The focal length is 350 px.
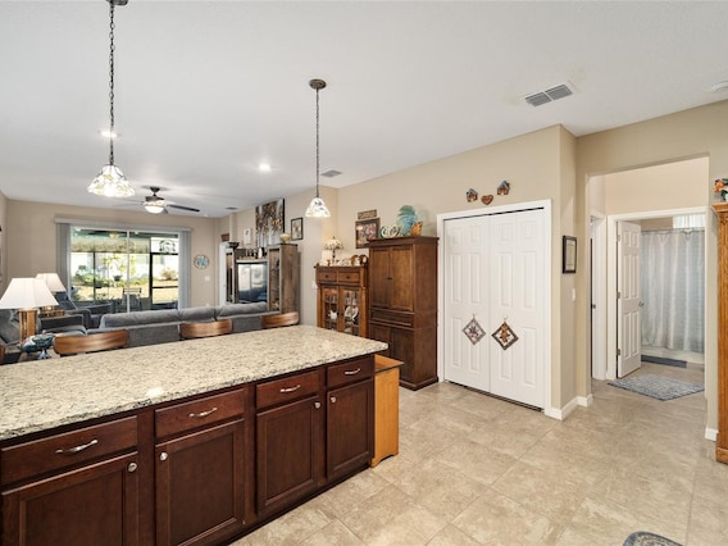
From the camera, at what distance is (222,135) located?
3.67 meters

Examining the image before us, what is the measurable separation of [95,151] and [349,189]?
3.42m

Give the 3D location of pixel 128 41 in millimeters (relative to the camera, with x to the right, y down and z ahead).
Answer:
(-1438, -1414, 2119)

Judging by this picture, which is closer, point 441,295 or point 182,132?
point 182,132

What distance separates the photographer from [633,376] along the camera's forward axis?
4740mm

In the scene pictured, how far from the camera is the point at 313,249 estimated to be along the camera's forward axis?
6122 mm

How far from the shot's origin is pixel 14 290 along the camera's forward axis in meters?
2.97

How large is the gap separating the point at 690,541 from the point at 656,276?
16.3ft

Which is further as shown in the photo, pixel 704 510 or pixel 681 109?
pixel 681 109

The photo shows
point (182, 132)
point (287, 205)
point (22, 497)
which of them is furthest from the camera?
point (287, 205)

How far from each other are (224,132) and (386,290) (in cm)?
258

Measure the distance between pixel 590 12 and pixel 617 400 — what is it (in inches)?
150

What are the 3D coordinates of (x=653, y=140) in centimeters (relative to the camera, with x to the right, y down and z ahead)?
(270, -124, 328)

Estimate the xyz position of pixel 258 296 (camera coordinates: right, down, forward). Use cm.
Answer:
(-216, 48, 711)

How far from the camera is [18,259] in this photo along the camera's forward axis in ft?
23.0

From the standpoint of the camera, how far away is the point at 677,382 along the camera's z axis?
4446 mm

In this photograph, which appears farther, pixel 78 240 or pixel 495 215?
pixel 78 240

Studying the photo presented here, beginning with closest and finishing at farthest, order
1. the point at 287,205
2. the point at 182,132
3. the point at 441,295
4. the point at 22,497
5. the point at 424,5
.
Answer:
the point at 22,497 → the point at 424,5 → the point at 182,132 → the point at 441,295 → the point at 287,205

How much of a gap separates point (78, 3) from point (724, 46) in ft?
12.4

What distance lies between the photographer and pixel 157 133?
3607 mm

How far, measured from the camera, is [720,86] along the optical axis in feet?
8.77

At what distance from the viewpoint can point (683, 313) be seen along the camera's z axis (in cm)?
544

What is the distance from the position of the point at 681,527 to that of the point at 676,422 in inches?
69.2
